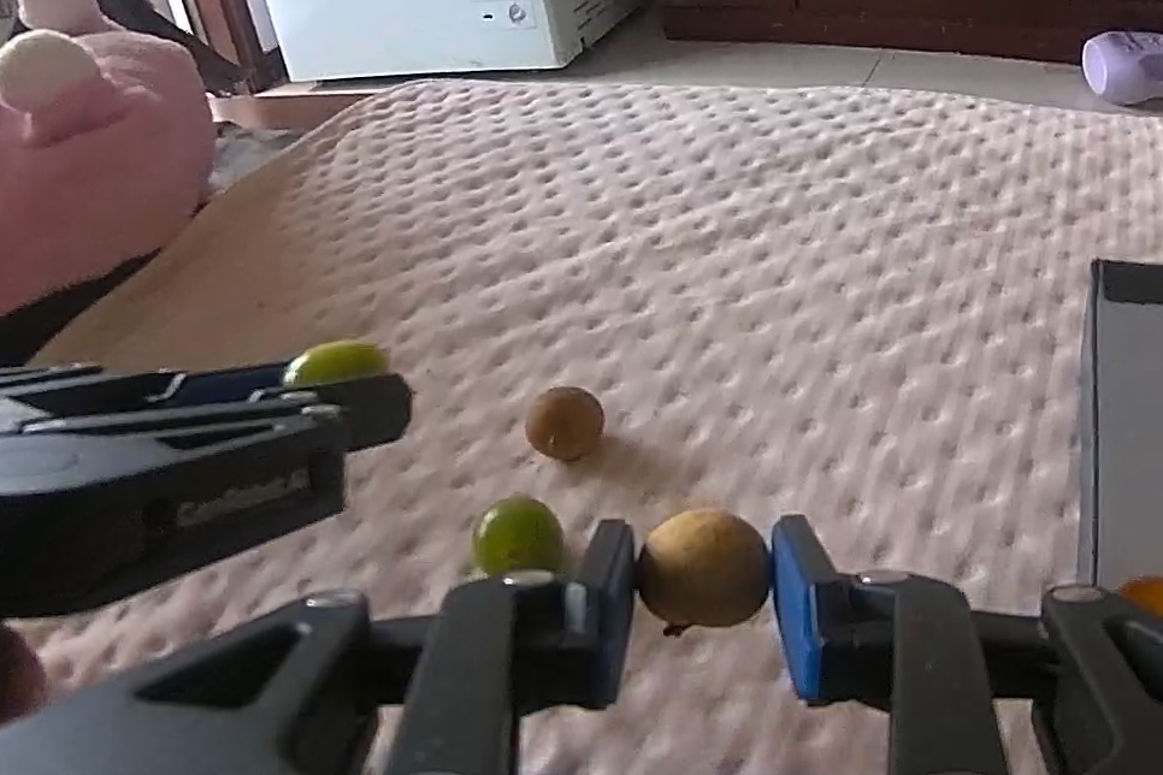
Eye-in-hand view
Which way, left or right in the image, would the pink plush toy be shoved if the round yellow-brown fruit located at (704, 566) were pushed straight into it?
[A] left
[B] right
-> [A]
If this photo were mirrored by mistake, on which side of the pink plush toy would the small brown fruit located at (566, 421) appear, left or right?
[A] right
[B] left
-> [B]
Compared with the pink plush toy, does the small green fruit located at (518, 536) have more room between it and the photo's top edge?
[A] no
[B] yes
-> [B]
If a detector's box slid from the round yellow-brown fruit located at (704, 566) onto the small green fruit located at (518, 536) by mistake, did it slide right or left?
[A] right
[B] left
-> [B]
